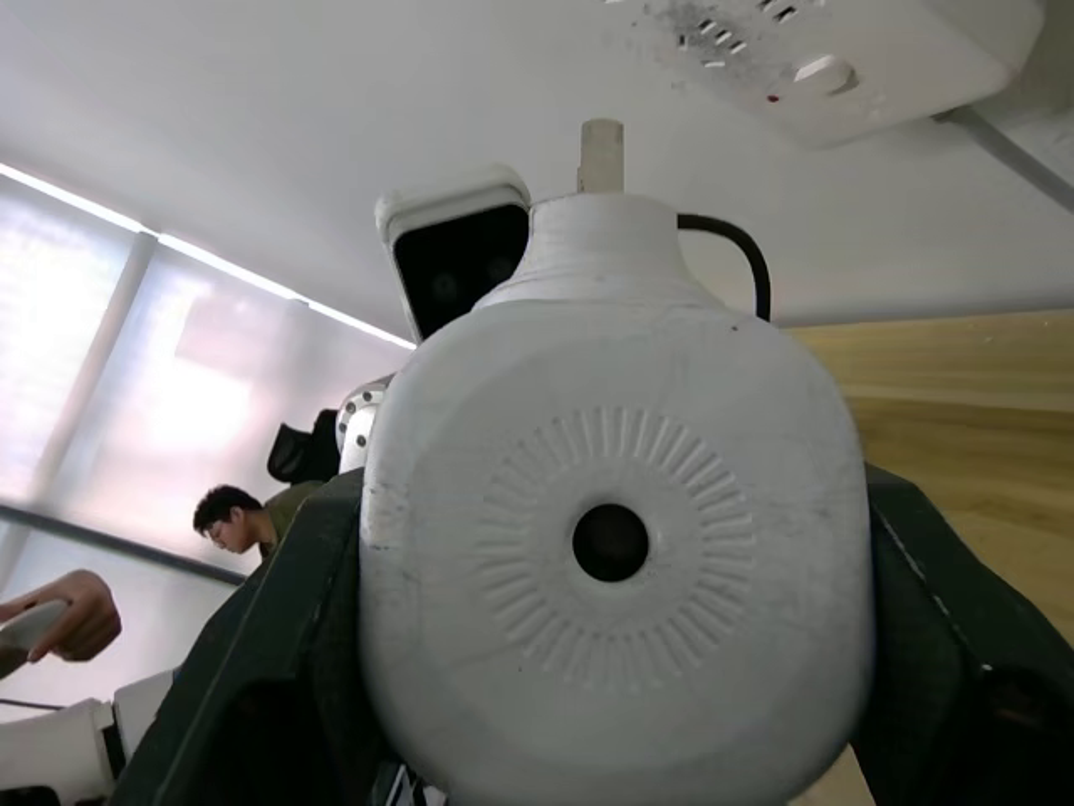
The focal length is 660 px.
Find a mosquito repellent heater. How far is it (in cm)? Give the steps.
Position in the image: (611, 553)
Edge pixels: (364, 487), (865, 487)
Span in pixels = 865 - 364 = 501 px
Real span ≈ 5.5 cm
Distance = focal length × real span / span in pixels = 660 × 5.5 / 501 = 7.2 cm
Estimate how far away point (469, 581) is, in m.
0.069
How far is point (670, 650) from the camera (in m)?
0.069
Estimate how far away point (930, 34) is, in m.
0.178
